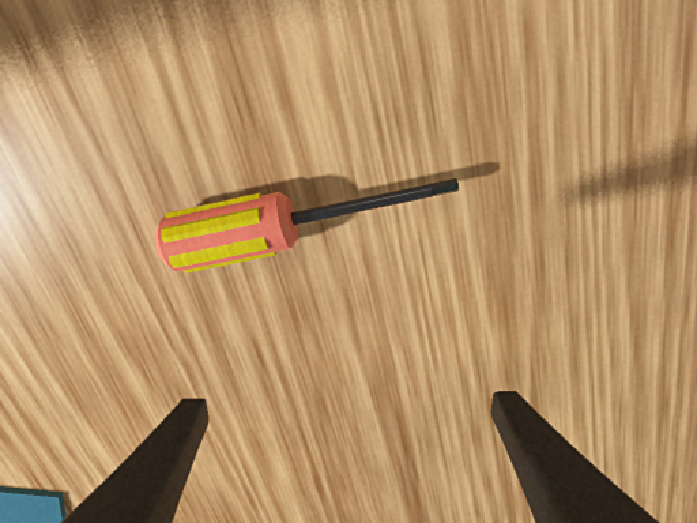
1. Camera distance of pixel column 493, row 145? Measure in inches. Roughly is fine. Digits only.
7
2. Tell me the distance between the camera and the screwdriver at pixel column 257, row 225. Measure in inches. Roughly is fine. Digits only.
7
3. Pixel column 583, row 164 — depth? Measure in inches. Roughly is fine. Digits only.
7
